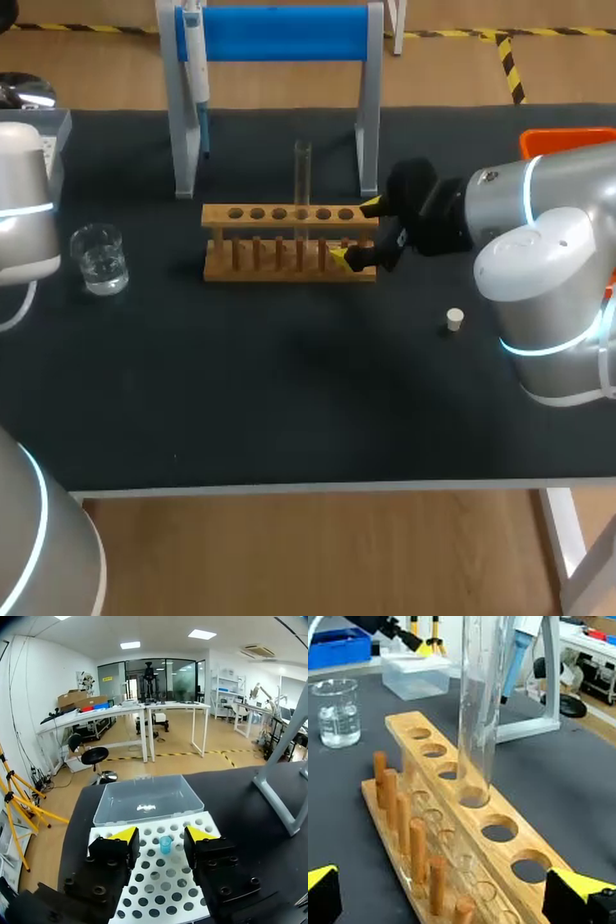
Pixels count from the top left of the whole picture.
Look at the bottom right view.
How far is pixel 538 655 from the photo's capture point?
2.831 meters

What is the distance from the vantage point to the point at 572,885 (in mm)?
87

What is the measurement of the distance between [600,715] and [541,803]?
218.2 cm

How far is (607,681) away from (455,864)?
318.7 cm

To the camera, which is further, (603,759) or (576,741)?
(576,741)

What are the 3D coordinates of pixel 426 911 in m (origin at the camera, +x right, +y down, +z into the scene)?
(-0.023, 0.098, 0.184)

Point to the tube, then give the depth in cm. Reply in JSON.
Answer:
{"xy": [482, 675], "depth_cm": 12.8}

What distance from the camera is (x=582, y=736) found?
45.6 cm

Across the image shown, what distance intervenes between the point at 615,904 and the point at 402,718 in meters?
0.240

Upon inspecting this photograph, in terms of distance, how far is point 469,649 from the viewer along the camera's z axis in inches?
4.86

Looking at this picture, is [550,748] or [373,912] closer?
[373,912]

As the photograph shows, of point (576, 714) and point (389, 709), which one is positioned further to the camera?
point (576, 714)

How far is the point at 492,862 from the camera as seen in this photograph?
0.459 ft

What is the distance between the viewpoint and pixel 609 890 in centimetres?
7.5

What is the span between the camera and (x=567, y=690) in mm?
2243

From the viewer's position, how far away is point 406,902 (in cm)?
20.1

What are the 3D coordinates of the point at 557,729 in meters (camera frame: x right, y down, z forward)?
(0.161, -0.068, 0.468)

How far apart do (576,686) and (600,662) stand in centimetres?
44.2
